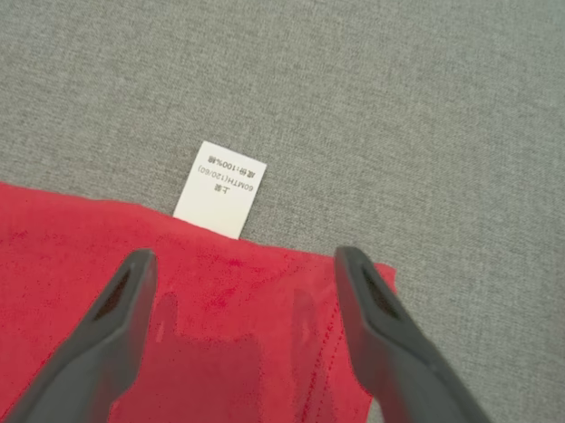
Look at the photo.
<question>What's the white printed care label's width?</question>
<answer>about 25 mm</answer>
